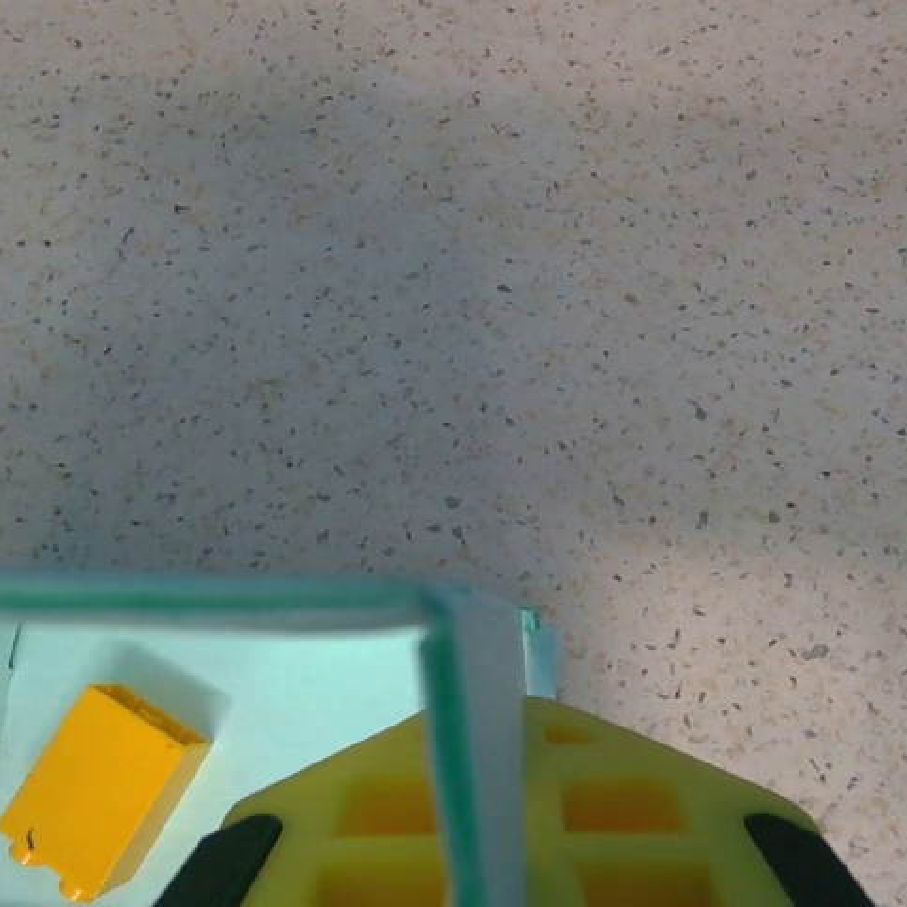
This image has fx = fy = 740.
Operator: Edge to edge, how wide is the small yellow block at pixel (87, 813)?
Options: 0.05 metres | 0.03 metres | 0.08 metres
Robot: 0.03 metres
Operator: From the camera, how far is the small yellow block at pixel (87, 813)?
Options: 0.02 metres | 0.09 metres | 0.04 metres | 0.18 metres
Robot: 0.18 metres
